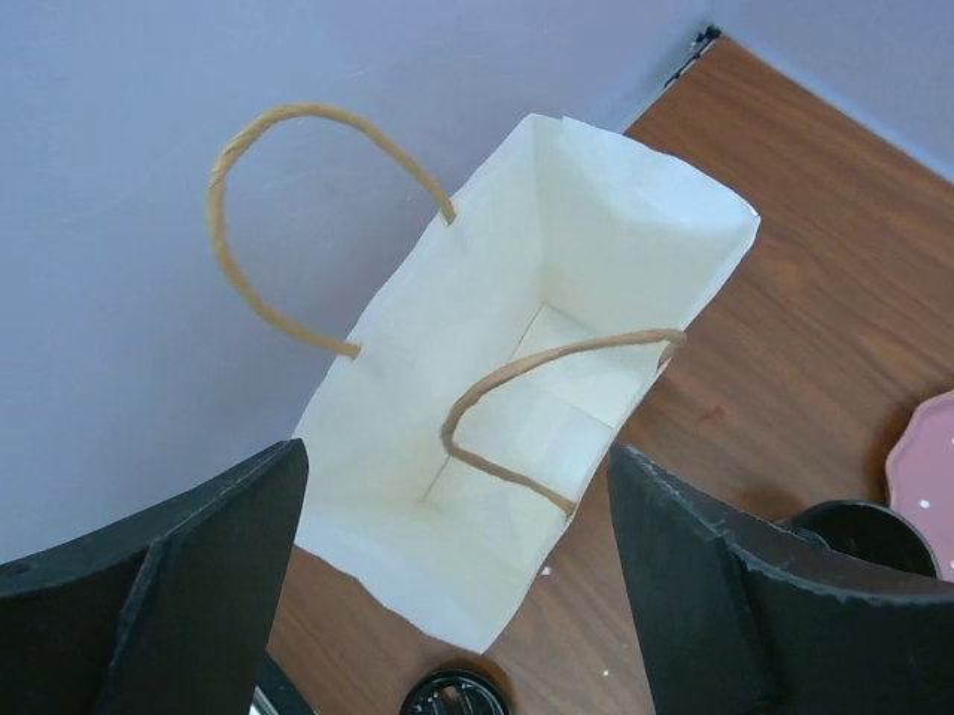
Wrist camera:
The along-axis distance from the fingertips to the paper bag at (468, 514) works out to 0.15 meters.
